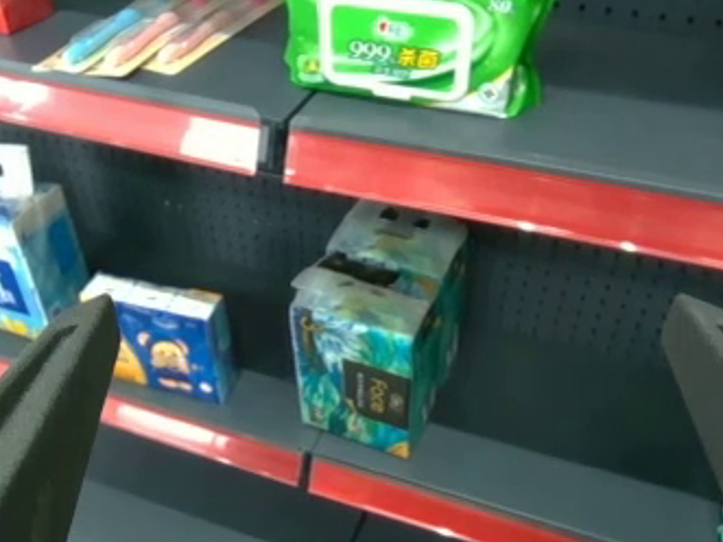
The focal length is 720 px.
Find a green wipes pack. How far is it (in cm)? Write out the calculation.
Pixel: (418, 20)
Edge pixels: (288, 18), (534, 37)
Size in the image = √((534 − 288)² + (37 − 18)²) = 247 px
Actual size ≈ 18.0 cm
Distance = focal length × actual size ÷ size in the image = 720 × 18.0 ÷ 247 = 52.5 cm
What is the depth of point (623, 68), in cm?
60.1
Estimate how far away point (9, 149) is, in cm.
77.3
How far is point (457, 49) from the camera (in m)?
0.507
